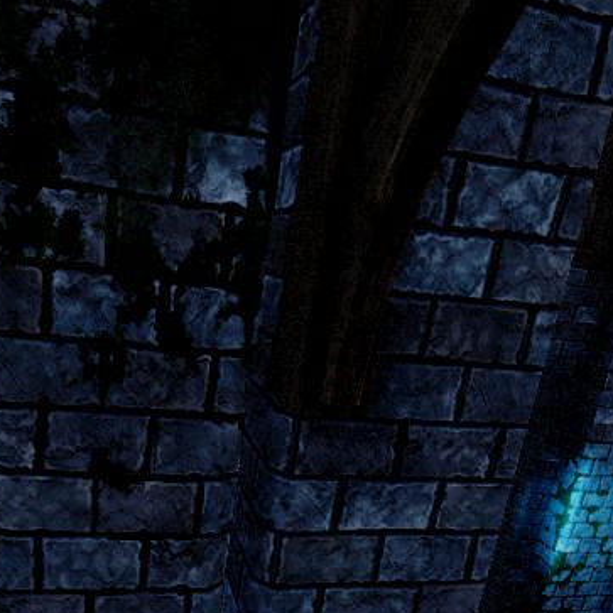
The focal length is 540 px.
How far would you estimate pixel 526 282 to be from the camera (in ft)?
5.62

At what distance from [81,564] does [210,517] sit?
0.39 metres

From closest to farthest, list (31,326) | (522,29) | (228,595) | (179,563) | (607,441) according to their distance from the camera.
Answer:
(31,326) < (179,563) < (522,29) < (228,595) < (607,441)

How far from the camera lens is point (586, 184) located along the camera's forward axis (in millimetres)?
1729

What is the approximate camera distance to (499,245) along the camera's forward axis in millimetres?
1664

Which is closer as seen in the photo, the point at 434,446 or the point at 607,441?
the point at 434,446

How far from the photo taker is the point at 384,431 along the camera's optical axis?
1.63m

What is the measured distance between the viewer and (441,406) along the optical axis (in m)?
1.68

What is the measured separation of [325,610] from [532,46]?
170 cm

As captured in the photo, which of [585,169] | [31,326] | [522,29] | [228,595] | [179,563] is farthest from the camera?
[228,595]

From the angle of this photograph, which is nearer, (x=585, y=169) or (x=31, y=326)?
(x=31, y=326)

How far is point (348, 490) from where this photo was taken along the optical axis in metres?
1.62

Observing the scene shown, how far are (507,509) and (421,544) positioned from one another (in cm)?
504

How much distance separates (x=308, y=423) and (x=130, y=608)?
0.76m

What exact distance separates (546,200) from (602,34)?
16.6 inches

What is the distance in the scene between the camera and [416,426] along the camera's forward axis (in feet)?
5.46

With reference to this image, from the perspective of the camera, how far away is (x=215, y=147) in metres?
1.35

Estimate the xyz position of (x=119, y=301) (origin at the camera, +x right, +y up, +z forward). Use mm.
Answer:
(-476, 8, 1315)

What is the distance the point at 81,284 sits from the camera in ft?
4.20

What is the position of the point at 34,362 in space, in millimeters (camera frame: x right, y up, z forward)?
(-684, -141, 1259)

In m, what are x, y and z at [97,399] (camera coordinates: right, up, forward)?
(-0.55, -0.25, 1.32)

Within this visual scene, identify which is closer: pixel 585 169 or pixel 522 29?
pixel 522 29

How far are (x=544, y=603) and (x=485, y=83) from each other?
6452 mm
